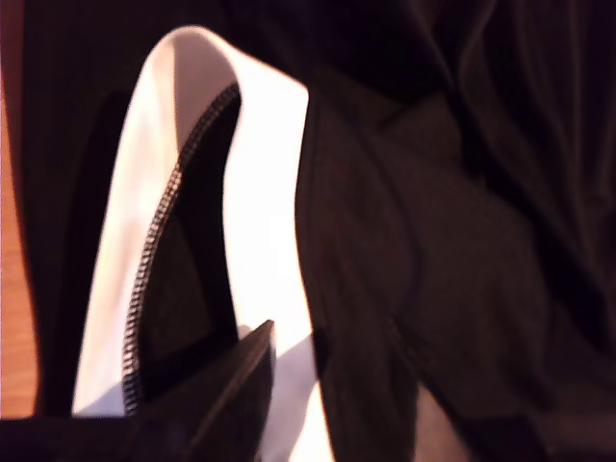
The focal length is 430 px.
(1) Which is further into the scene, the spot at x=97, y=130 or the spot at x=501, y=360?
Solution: The spot at x=501, y=360 is deeper.
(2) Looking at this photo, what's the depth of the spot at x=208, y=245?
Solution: 159 mm.
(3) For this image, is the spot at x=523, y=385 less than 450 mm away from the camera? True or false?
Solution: true
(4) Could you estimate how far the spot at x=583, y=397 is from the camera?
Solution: Approximately 209 mm.
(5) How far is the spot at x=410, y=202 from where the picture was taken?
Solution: Close to 198 mm.
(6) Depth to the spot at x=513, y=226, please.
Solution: It's about 224 mm away.
